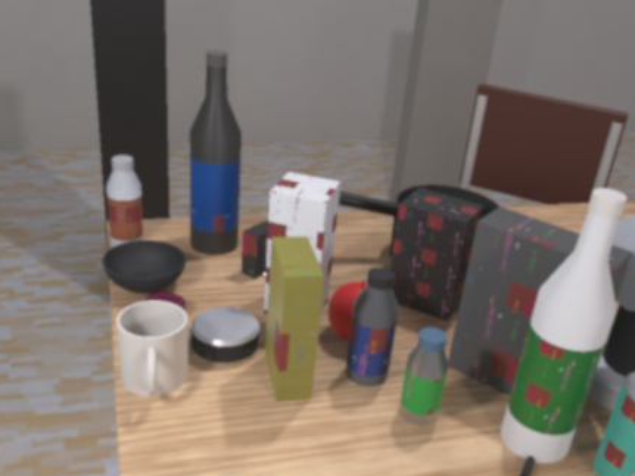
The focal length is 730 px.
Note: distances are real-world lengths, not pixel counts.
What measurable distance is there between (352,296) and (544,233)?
247mm

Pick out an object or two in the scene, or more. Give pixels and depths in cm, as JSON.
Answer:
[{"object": "bottle", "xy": [124, 202], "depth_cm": 109.1}]

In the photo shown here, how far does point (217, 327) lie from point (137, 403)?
0.451ft

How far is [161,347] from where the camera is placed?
0.796 meters

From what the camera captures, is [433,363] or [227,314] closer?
[433,363]

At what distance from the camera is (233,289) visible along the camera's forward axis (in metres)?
1.047

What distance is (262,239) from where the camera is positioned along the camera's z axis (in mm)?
1059

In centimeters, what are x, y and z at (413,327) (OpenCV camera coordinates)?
(13.2, 12.4, 99.6)

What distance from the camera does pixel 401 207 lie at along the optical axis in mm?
987

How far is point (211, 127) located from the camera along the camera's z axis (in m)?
1.049

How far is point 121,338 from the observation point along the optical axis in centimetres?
80.2

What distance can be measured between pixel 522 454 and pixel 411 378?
146mm

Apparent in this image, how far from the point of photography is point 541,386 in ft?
2.425

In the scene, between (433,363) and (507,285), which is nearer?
(433,363)

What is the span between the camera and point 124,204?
1.092m

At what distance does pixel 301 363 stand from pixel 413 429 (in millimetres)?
147

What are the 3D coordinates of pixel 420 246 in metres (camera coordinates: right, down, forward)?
(0.141, 0.012, 0.995)
